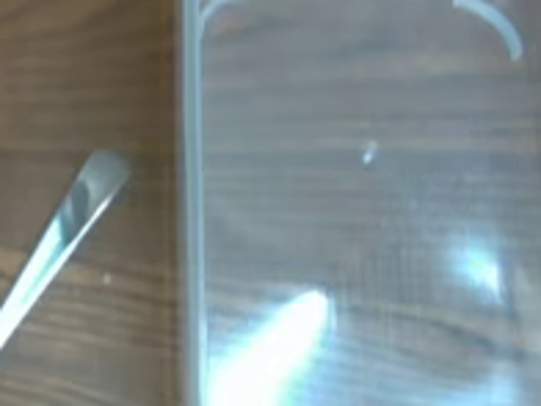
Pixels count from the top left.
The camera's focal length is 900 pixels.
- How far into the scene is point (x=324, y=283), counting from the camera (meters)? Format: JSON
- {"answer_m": 0.373}
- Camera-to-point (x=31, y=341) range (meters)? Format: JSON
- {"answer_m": 0.336}
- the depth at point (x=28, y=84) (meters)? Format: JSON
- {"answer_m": 0.372}
